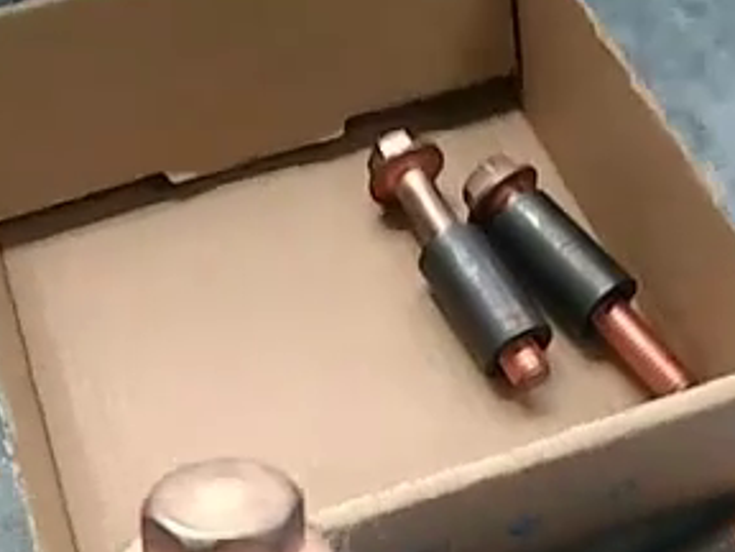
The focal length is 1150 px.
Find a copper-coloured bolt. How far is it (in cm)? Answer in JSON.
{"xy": [544, 244], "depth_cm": 27.6}
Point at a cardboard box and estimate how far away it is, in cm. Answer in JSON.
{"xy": [187, 277], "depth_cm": 29.8}
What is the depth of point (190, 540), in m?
0.110
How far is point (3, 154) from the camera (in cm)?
29.2
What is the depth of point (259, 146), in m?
0.309
